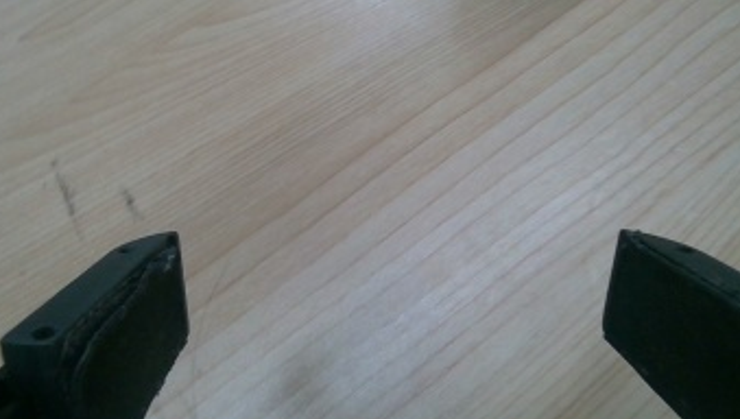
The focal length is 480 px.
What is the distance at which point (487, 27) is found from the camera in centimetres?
19.7

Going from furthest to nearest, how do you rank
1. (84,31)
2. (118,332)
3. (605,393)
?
(84,31), (605,393), (118,332)

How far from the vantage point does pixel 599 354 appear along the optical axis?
0.454ft

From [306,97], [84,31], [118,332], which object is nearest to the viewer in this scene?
[118,332]

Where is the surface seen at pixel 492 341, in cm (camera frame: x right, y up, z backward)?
(3.6, -4.0, -14.2)

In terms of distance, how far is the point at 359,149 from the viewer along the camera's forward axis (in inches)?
6.95

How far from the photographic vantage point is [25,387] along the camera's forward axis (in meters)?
0.055

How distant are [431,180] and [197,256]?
0.086m

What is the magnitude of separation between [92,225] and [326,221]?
0.089 m

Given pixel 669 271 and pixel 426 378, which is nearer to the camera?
pixel 669 271

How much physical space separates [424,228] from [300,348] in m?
0.057

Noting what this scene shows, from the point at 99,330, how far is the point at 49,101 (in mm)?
185

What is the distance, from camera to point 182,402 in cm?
14.1

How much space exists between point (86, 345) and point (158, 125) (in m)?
0.148

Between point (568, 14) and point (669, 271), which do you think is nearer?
point (669, 271)

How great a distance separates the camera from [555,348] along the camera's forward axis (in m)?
0.140

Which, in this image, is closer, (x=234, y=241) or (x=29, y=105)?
(x=234, y=241)

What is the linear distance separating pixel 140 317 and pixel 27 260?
131 mm

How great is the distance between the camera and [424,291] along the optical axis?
151mm

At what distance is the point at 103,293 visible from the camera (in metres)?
0.066

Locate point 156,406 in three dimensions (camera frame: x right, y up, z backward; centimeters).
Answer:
(-6.6, -6.1, -14.1)

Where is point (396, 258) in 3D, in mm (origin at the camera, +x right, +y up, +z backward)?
(8, -16, -157)

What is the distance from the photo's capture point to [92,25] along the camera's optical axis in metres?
0.220
